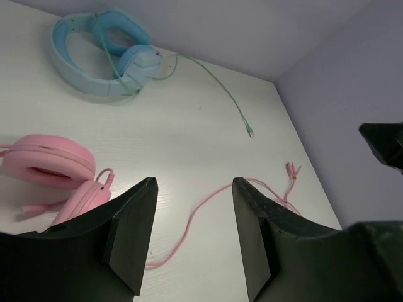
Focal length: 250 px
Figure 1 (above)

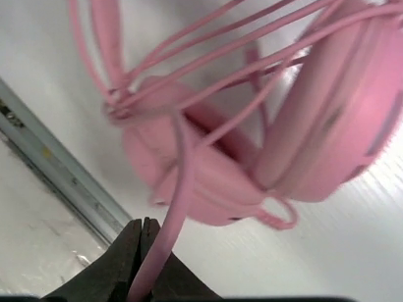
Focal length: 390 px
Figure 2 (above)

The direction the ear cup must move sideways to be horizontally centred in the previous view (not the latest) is right.
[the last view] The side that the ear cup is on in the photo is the right.
